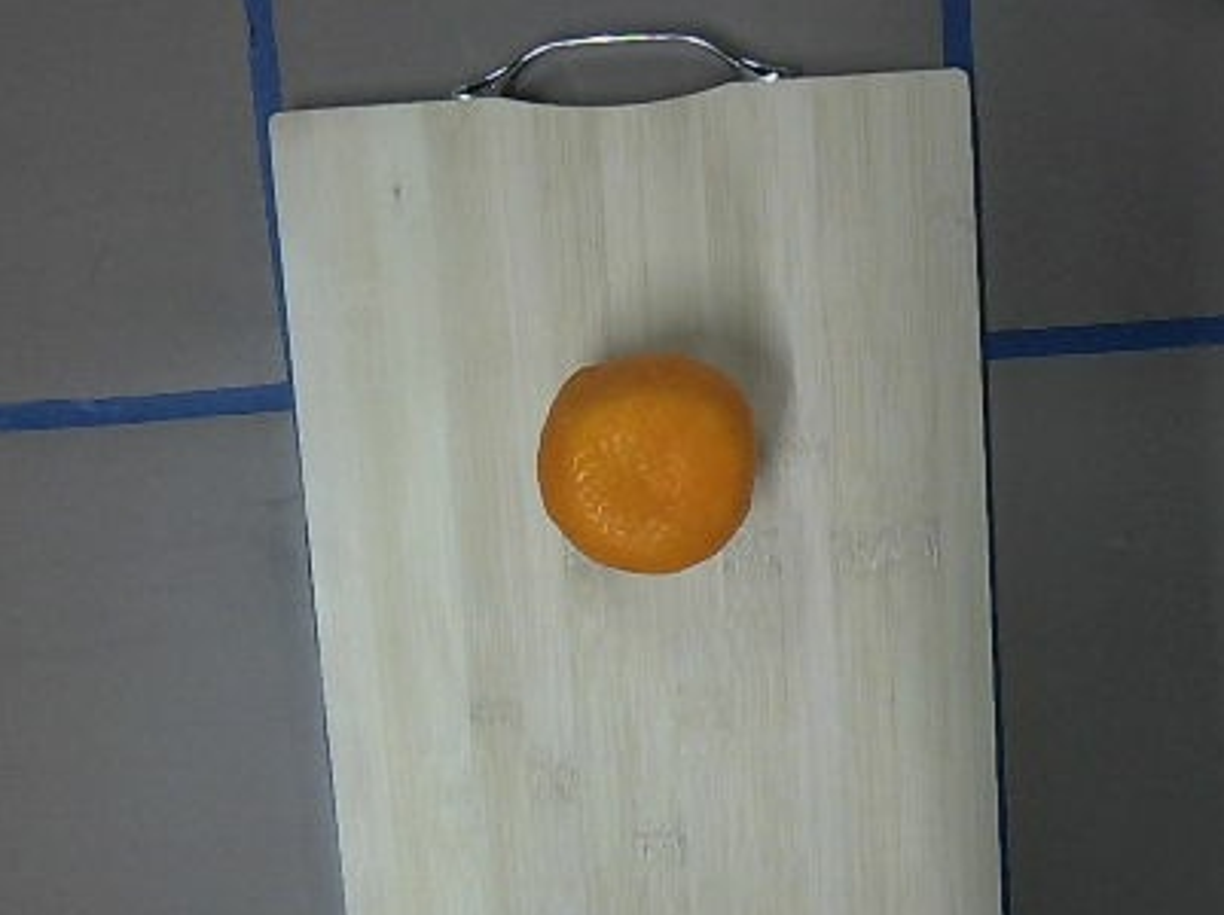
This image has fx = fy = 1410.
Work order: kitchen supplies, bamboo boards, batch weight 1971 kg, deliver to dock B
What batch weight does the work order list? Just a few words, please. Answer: 1971 kg
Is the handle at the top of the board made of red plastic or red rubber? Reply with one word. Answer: Neither
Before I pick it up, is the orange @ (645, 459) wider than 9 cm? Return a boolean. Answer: false
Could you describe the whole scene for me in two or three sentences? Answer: A single orange citrus fruit sits on a pale wooden cutting board with a shiny metal handle at the top. The board lies on a dull grey surface marked with blue lines.
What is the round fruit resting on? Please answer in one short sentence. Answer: The orange fruit is resting on a wooden cutting board.
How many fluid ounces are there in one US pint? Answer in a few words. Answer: 16 fluid ounces
